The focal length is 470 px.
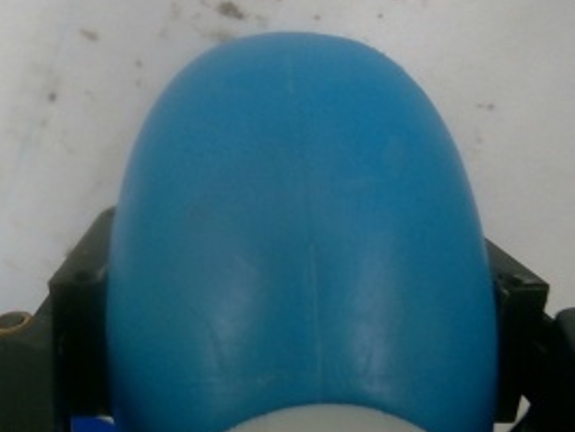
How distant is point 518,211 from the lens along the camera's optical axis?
0.232 m

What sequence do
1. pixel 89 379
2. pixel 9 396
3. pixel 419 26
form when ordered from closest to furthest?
1. pixel 9 396
2. pixel 89 379
3. pixel 419 26

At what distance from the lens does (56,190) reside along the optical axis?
20.8cm

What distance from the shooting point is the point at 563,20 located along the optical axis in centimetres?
20.6

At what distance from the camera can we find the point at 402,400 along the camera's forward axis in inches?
2.55

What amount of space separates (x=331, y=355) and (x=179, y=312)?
2.2 centimetres

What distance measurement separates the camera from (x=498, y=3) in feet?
0.662

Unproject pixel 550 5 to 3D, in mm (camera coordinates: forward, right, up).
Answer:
(204, 106, 86)

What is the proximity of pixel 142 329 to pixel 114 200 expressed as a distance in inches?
6.27

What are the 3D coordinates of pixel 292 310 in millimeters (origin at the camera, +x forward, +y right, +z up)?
(65, 1, -13)

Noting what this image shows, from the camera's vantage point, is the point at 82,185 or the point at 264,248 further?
the point at 82,185

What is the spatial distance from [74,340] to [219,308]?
0.029 m

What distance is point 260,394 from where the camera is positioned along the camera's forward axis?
62mm

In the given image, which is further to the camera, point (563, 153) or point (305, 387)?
point (563, 153)

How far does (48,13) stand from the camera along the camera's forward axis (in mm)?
184

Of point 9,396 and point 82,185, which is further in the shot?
point 82,185

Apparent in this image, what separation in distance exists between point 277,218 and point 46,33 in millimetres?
173

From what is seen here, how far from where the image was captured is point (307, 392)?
0.203 feet

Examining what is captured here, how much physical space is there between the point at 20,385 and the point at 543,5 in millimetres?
229

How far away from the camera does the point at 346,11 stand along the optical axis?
0.645 feet

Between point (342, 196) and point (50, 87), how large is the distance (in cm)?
17.4

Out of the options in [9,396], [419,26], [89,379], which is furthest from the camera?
[419,26]

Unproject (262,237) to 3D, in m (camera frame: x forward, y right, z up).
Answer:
(0.068, -0.004, -0.003)
